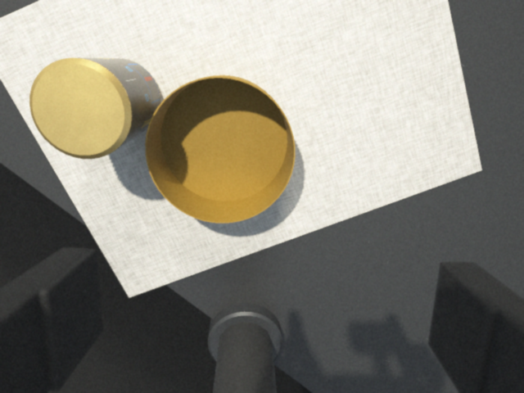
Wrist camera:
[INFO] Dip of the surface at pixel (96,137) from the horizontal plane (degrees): 0
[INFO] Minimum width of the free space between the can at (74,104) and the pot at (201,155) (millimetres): 4
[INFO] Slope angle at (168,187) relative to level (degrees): 89
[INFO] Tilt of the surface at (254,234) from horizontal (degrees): 0
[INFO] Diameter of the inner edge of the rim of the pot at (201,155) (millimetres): 132
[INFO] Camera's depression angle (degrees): 71
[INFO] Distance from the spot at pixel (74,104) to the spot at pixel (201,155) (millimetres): 146
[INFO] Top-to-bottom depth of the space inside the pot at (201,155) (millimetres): 56
